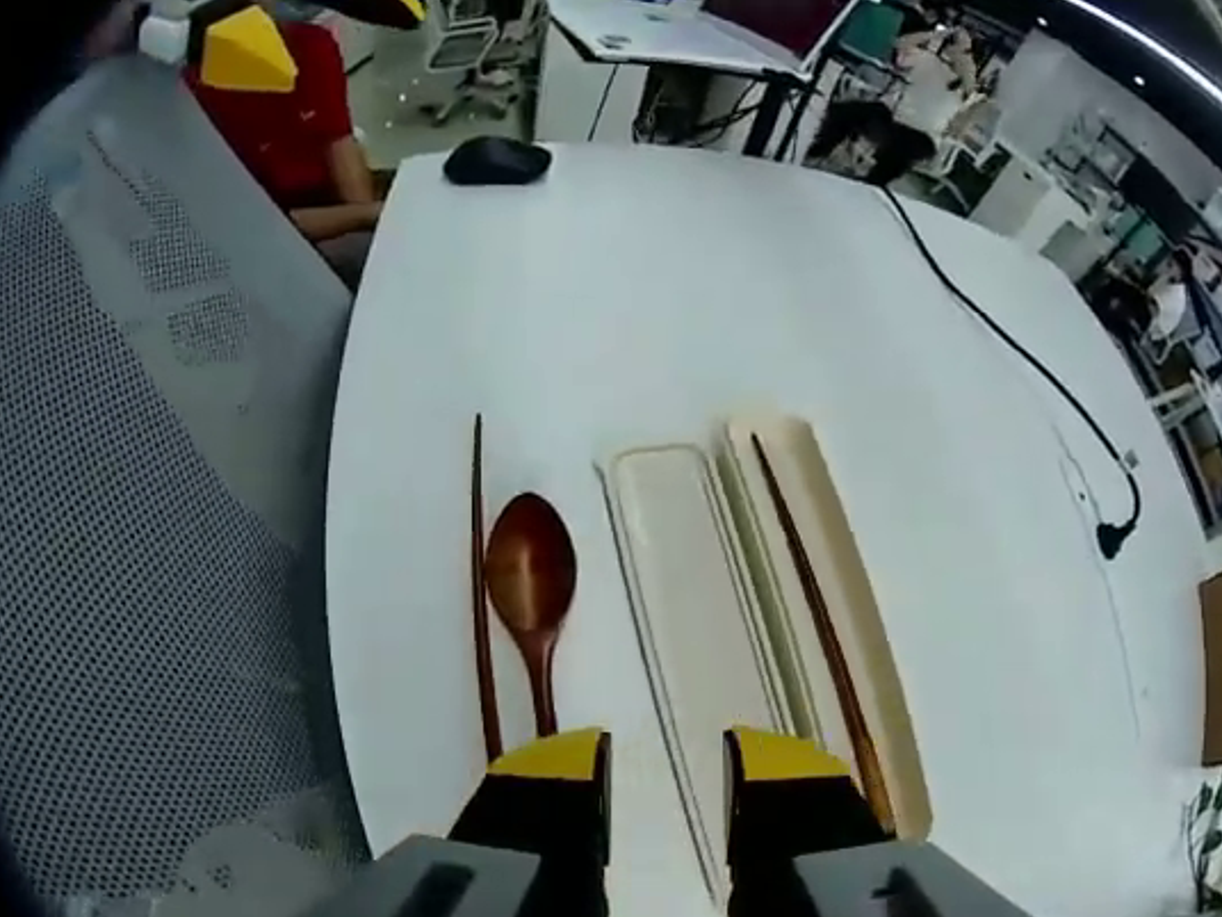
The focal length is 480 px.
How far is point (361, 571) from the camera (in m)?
0.198
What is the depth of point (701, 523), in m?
0.241
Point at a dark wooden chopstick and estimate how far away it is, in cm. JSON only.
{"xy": [856, 726], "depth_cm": 20.4}
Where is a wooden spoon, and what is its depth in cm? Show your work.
Position in the image: (532, 555)
Endpoints: (531, 493), (531, 696)
Apparent size = 696 - 493 = 203 px
Real size: about 9.0 cm
Depth = focal length * real size / apparent size = 480 * 9.0 / 203 = 21.3 cm
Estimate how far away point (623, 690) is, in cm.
20.3
